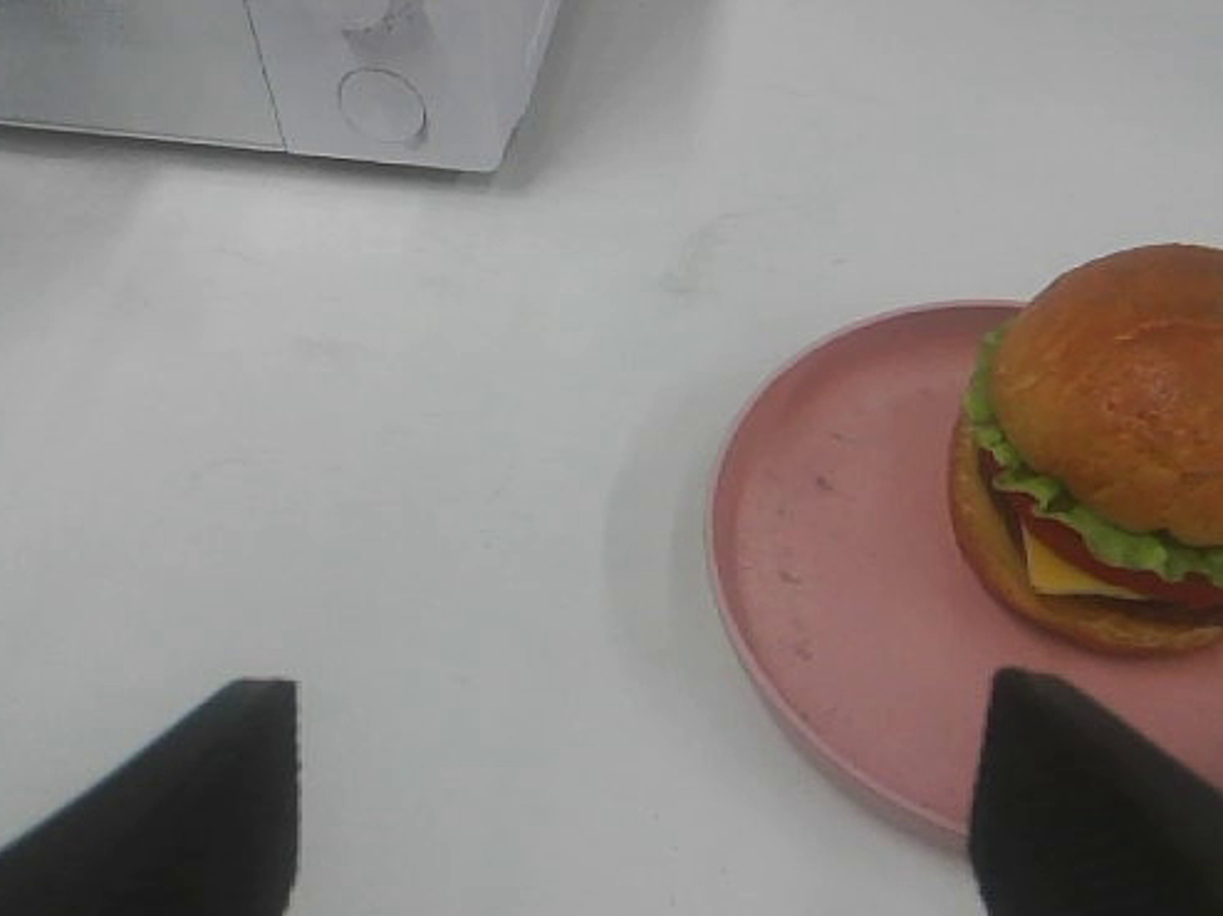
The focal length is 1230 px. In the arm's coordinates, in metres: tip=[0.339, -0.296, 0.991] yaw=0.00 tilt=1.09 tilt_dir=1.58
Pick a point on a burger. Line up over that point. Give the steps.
Burger: at (1172, 444)
Spot straight below the gripper: below the image
Gap right in the image ≈ 0.148 m
Gap up in the image ≈ 0.166 m
Image right, in the arm's axes = (cos(yaw), sin(yaw)) = (cos(0.00), sin(0.00)) = (1.000, 0.000)
Image up, in the arm's axes = (-sin(yaw), cos(yaw)) = (0.000, 1.000)
Move = gap right * image right + gap up * image up = 0.148 * (1.000, 0.000) + 0.166 * (0.000, 1.000) = (0.148, 0.166) m
Target = tip + move = (0.339, -0.296) + (0.148, 0.166) = (0.487, -0.130) m
Length of the move = sqrt(0.148^2 + 0.166^2) = 0.222 m
Lined up already (within 0.02 m)? 0.222 >= 0.02, so no
